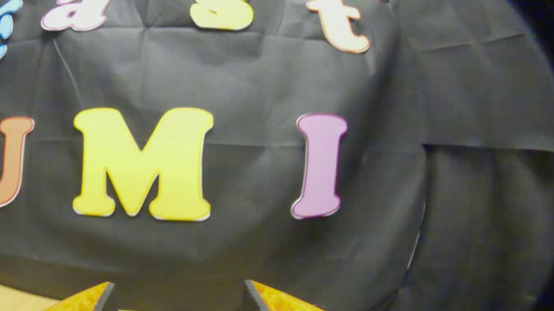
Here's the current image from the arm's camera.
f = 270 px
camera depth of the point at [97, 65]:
55.3 cm
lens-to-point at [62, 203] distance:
50.7 cm
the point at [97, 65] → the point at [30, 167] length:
37.9 cm
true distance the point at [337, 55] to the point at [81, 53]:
75.9 cm
